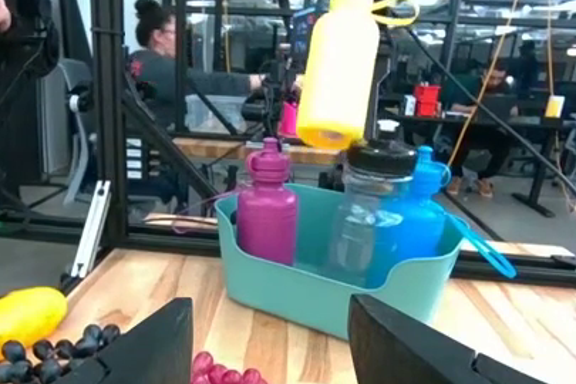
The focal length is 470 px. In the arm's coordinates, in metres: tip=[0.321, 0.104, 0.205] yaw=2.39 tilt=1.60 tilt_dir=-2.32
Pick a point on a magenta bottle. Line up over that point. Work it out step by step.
Magenta bottle: at (269, 202)
Where the gripper would land: below the picture
Gap right in the picture ≈ 0.027 m
Gap up in the picture ≈ 0.414 m
Picture right, in the arm's axes = (cos(yaw), sin(yaw)) = (cos(2.39), sin(2.39)) = (-0.731, 0.683)
Picture up, in the arm's axes = (-sin(yaw), cos(yaw)) = (-0.683, -0.731)
Move = gap right × picture right + gap up × picture up = 0.027 × (-0.731, 0.683) + 0.414 × (-0.683, -0.731) = (-0.302, -0.284) m
New position = tip + move = (0.321, 0.104) + (-0.302, -0.284) = (0.019, -0.180) m
Distance to move = √((-0.302)² + (-0.284)²) = 0.415 m
Lined up already (within 0.02 m)? 0.415 ≥ 0.02, so no
